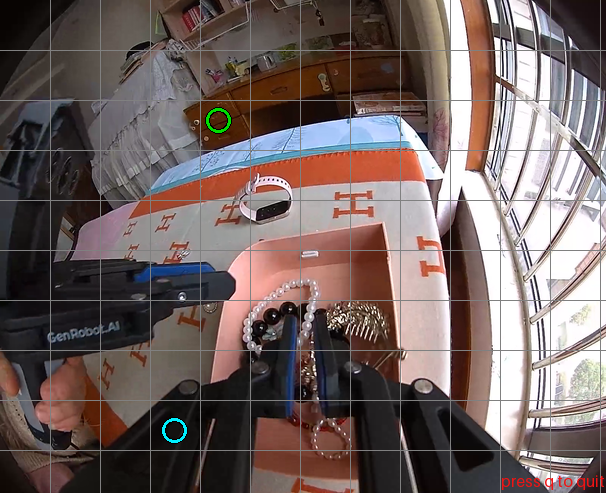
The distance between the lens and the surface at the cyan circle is 4.5 centimeters.
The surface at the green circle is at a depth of 103.9 centimeters.
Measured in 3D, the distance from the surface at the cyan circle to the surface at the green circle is 135.9 centimeters.
